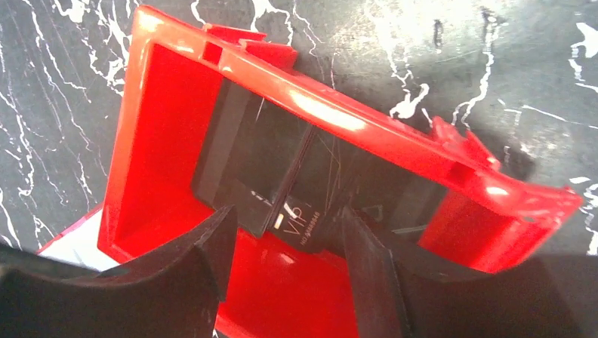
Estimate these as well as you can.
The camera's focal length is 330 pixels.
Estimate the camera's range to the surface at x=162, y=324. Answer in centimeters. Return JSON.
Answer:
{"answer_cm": 6.5}
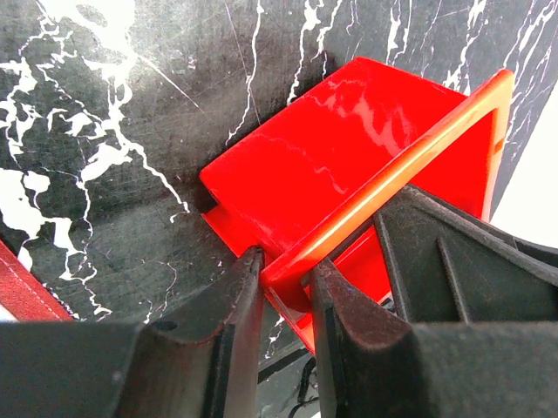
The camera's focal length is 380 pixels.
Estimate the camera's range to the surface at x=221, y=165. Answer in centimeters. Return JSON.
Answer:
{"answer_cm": 16.8}
